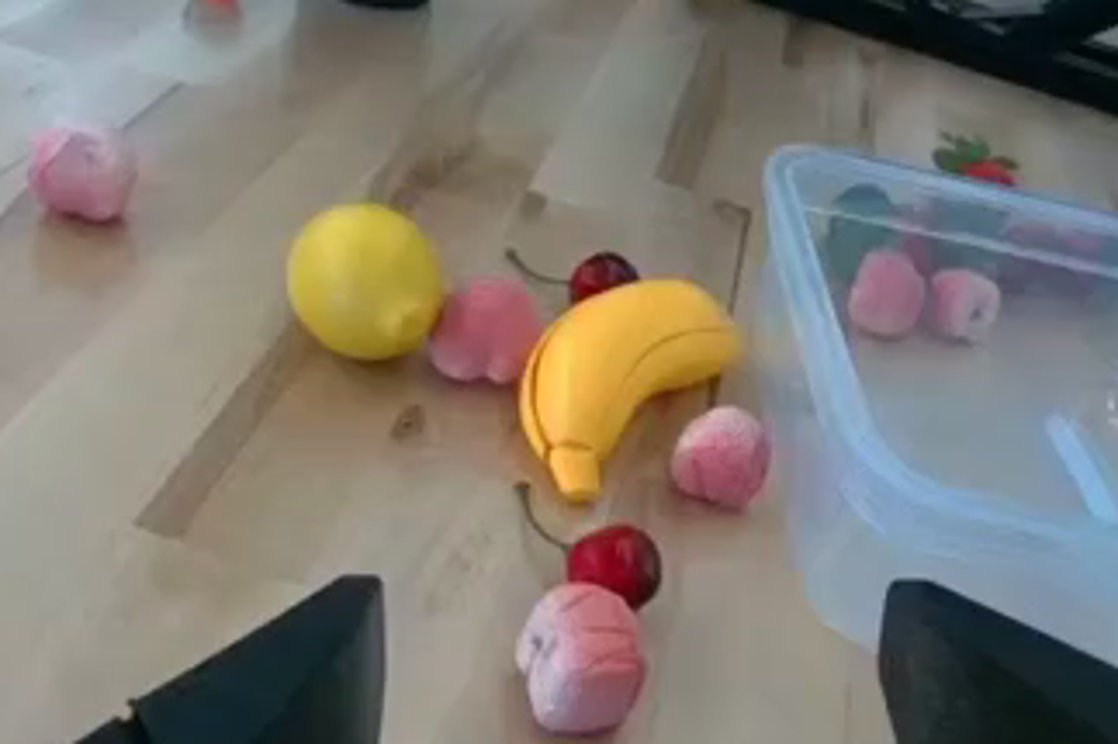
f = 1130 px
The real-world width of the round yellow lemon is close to 0.052 m.
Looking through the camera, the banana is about 0.395 m away.
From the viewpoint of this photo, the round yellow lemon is 0.381 m away.
